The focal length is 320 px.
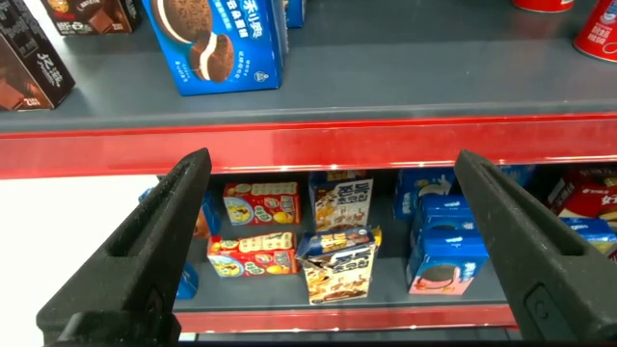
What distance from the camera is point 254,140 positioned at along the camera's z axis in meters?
0.249

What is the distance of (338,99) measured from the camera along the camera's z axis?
26.5 centimetres

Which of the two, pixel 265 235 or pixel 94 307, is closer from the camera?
pixel 94 307

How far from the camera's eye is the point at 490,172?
108 mm

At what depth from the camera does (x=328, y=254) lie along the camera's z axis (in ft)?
1.484

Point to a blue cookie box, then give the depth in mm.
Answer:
[224, 43], 243 mm

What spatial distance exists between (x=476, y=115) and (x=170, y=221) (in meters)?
0.242

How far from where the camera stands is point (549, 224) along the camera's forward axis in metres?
0.085

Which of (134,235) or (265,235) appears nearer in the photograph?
(134,235)

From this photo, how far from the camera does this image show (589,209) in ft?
1.647

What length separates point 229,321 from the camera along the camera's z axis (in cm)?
55.3

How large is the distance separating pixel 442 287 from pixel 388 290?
86 mm

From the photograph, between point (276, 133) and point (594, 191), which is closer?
point (276, 133)

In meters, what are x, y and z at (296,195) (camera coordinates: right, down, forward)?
(-0.024, 0.032, 0.565)

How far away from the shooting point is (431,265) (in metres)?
0.474

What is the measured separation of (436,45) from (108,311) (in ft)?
1.184

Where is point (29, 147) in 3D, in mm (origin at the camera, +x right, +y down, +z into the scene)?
(-231, -24, 255)

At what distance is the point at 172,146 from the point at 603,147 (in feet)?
1.149
